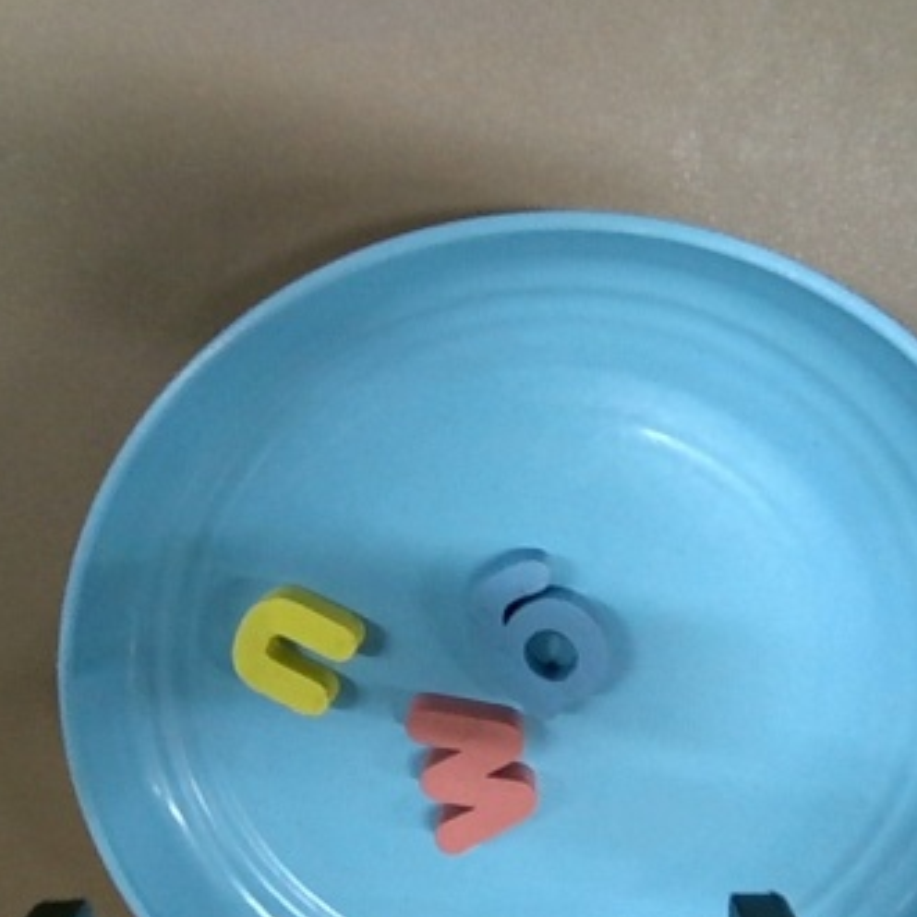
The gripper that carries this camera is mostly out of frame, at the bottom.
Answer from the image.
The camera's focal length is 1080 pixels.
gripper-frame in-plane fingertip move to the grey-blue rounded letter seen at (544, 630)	Right: 0.9 in and up: 1.2 in.
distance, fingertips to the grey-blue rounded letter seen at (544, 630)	2.9 in.
